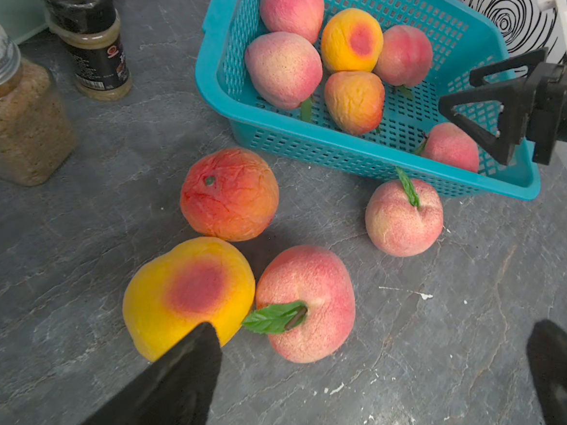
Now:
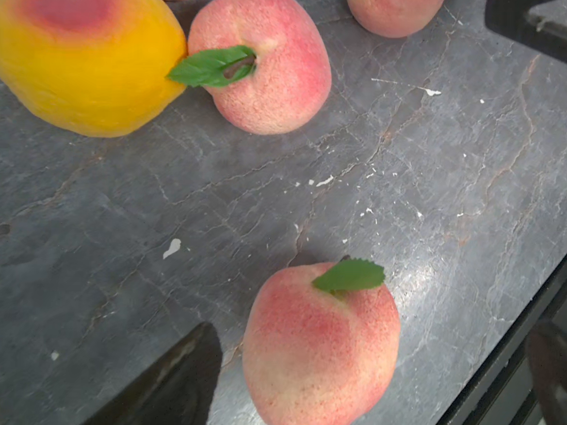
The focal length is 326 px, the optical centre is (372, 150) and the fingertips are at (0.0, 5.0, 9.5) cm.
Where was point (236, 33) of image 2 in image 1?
[296, 293]
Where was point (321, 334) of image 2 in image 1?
out of view
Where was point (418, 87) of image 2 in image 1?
[415, 292]
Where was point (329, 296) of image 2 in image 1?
out of view
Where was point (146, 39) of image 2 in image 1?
[237, 303]
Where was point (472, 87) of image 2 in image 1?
[457, 289]
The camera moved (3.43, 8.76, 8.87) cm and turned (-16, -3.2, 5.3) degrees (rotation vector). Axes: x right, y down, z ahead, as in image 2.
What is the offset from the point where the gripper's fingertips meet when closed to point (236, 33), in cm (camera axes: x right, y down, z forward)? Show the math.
Same point in image 1: (296, 293)
Lens distortion: small, but non-square pixels can throw off triangulation
Depth ≈ 16.8 cm
Right of the camera ≈ -7.0 cm
Down from the camera ≈ -5.7 cm
Offset = (right, down, depth) − fingertips = (-7.0, -5.7, 16.8) − (0.0, 5.0, 9.5) = (-7.0, -10.7, 7.3) cm
If I closed now, would that point be between the fingertips? no
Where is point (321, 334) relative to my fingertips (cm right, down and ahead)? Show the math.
Same point in image 1: out of view, so can't triangulate
Depth ≈ 14.0 cm
Right of the camera ≈ -2.2 cm
Down from the camera ≈ 7.4 cm
Offset = (right, down, depth) − fingertips = (-2.2, 7.4, 14.0) − (0.0, 5.0, 9.5) = (-2.2, 2.4, 4.5) cm
If I closed now, would that point be between the fingertips? no
